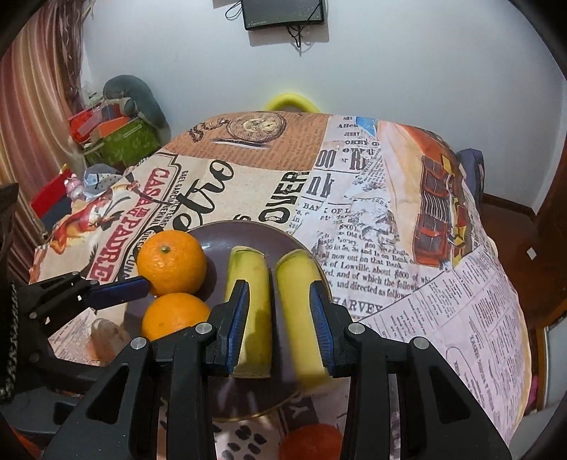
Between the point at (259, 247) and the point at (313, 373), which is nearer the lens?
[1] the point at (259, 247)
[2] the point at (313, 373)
2

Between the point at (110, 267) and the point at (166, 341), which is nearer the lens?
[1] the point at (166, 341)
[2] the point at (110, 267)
1

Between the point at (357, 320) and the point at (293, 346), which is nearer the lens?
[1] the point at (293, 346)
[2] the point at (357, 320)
1

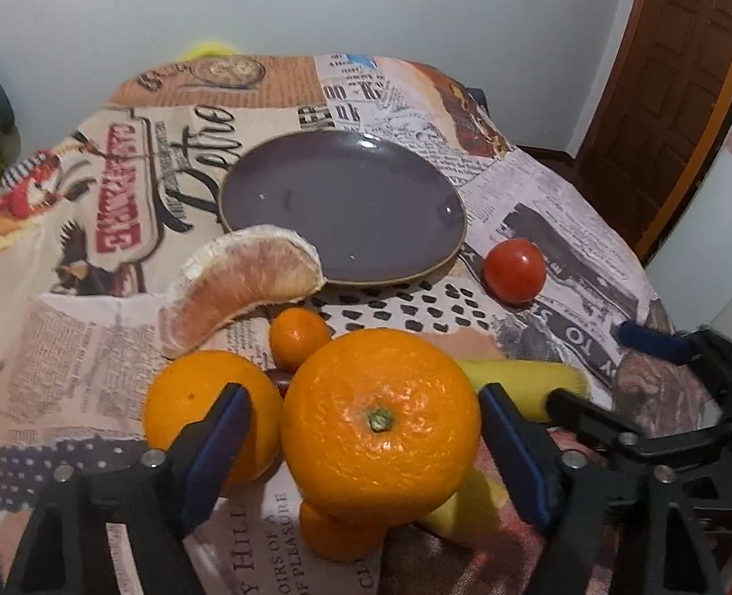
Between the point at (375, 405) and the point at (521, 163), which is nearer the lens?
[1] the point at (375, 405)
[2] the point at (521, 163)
1

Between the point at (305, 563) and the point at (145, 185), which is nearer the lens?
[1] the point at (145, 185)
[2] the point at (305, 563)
2

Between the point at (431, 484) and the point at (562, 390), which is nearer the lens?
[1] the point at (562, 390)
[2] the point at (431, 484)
2

